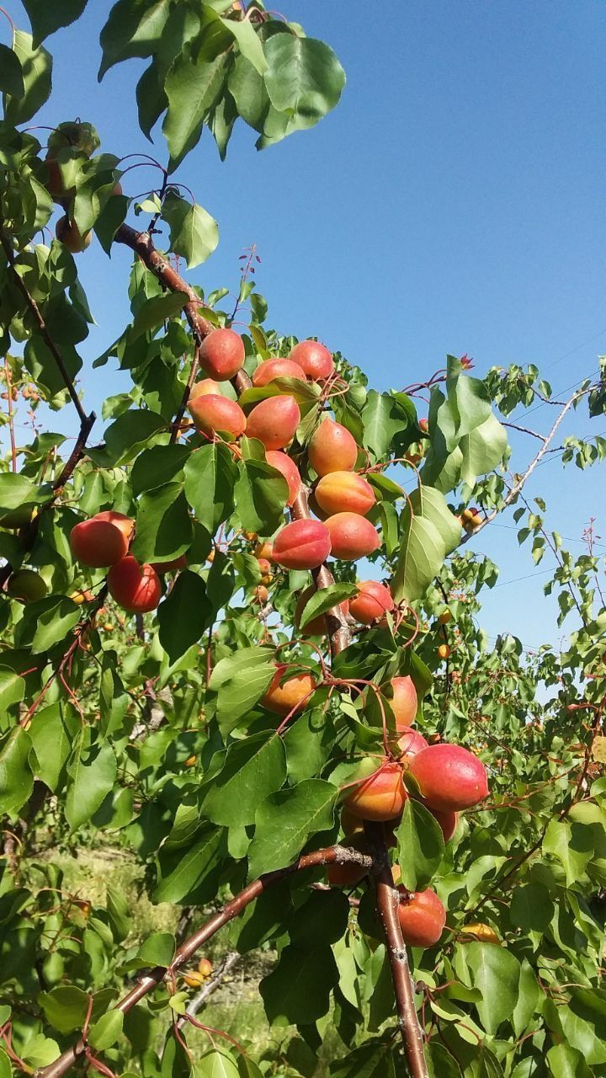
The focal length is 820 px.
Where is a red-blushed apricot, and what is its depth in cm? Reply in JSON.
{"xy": [449, 777], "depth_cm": 56.0}
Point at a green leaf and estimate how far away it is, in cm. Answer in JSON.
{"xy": [190, 100], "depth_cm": 51.1}
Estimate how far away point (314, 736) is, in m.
0.57
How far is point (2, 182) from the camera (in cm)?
72.3
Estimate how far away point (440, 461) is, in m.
0.68
